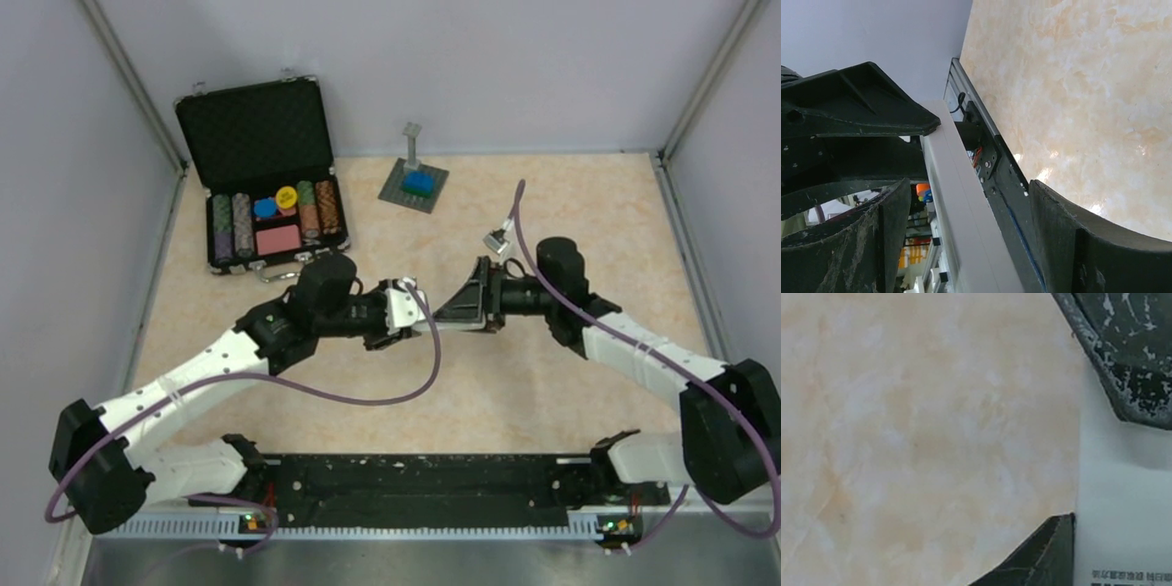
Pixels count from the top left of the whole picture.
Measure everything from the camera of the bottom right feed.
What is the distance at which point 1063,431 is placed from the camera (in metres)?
0.38

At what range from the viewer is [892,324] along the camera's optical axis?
469mm

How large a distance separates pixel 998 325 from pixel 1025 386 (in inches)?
1.97

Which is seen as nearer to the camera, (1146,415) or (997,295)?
(1146,415)

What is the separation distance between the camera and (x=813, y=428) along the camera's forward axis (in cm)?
48.4

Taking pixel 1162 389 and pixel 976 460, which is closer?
pixel 1162 389

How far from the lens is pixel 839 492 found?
45.6cm

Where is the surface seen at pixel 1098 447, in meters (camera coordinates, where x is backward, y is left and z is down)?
(-0.139, -0.028, 0.002)

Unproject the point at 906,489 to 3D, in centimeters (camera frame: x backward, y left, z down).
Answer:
(-42.8, 4.3, 3.4)

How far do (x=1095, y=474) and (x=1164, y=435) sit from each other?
0.02 metres

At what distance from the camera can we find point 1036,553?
0.391 ft

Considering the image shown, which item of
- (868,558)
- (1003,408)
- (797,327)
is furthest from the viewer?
(797,327)

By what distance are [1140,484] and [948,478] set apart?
284 mm

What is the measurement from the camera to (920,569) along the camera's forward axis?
40.6 centimetres

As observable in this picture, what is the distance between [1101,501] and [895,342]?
0.35 metres

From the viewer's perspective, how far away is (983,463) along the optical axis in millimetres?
401

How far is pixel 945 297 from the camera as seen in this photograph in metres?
0.45

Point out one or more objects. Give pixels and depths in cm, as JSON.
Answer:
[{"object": "remote control", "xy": [1150, 495], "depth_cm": 13.2}]
